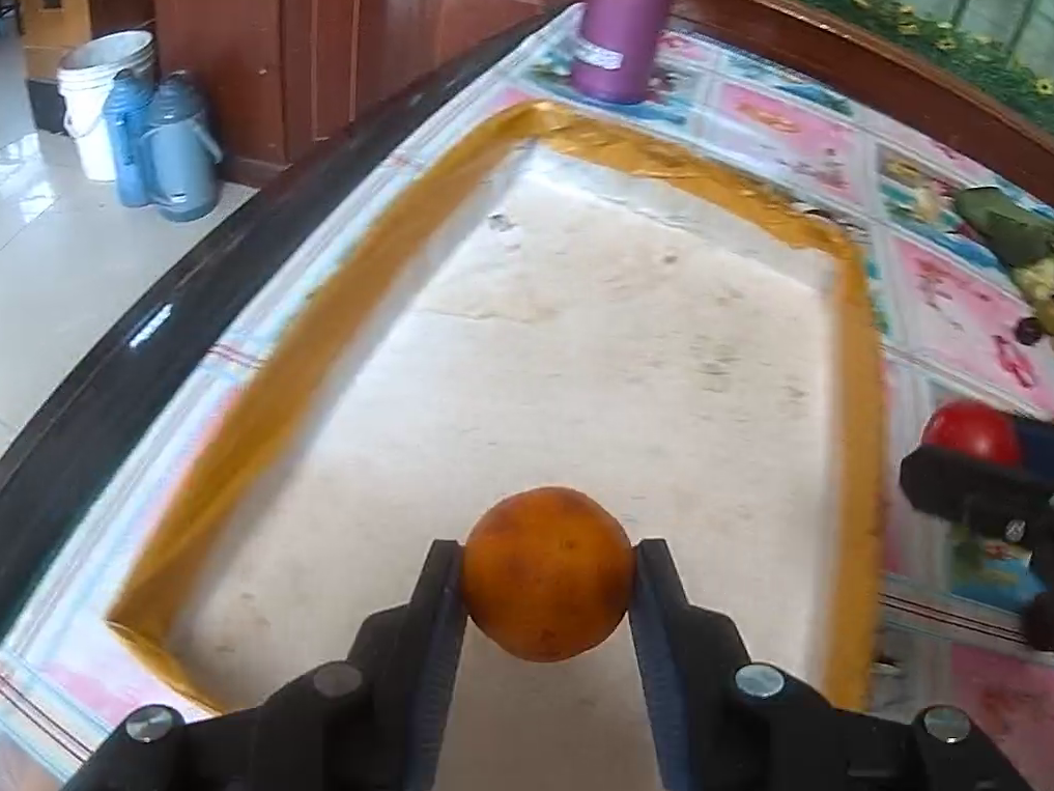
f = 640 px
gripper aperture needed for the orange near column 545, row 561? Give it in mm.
31 mm.
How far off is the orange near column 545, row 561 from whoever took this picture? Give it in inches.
4.1 in.
